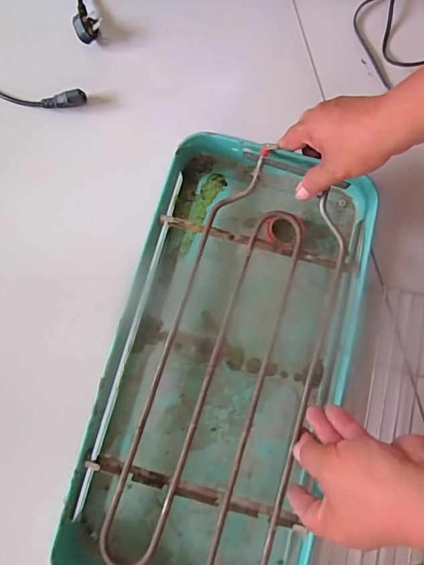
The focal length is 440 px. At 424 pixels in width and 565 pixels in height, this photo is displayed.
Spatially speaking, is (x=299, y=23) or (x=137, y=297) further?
(x=299, y=23)

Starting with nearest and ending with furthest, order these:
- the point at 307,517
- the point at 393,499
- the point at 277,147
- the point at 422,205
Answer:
the point at 393,499 < the point at 307,517 < the point at 277,147 < the point at 422,205

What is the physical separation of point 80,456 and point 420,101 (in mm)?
418

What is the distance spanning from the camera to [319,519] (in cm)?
35.7

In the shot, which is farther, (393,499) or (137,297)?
(137,297)

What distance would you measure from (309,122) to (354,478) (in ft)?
0.938

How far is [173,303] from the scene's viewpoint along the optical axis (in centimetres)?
49.3

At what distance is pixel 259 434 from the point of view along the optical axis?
1.581 feet

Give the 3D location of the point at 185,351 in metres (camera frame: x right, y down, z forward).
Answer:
(-0.028, 0.070, 0.490)

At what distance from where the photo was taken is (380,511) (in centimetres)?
29.9

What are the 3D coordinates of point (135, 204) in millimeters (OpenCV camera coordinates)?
(-102, -106, 585)

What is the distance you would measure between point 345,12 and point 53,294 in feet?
1.747

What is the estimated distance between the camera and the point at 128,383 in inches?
19.42

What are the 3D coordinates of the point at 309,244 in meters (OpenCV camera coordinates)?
(0.109, -0.044, 0.491)

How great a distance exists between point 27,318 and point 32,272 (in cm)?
5.7

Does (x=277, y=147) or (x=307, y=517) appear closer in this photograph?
(x=307, y=517)

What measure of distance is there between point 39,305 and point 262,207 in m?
0.310

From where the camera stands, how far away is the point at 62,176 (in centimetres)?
56.2

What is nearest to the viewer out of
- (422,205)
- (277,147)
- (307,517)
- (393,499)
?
(393,499)

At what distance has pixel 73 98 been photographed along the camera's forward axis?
1.687 feet

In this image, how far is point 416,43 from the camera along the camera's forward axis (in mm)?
526

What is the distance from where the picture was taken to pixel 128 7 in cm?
53.6

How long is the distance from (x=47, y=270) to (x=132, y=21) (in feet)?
1.126
